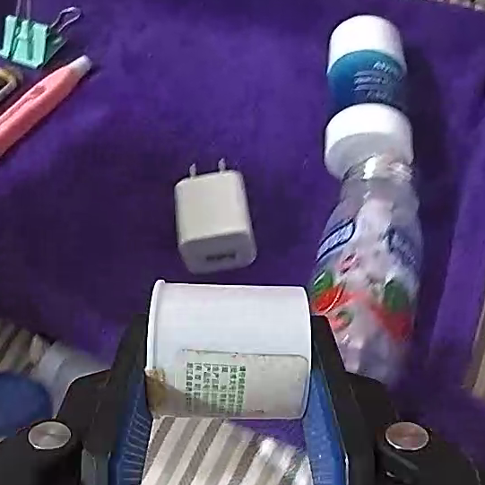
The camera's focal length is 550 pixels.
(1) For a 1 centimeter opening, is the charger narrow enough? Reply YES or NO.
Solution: NO
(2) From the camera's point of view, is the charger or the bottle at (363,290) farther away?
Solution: charger
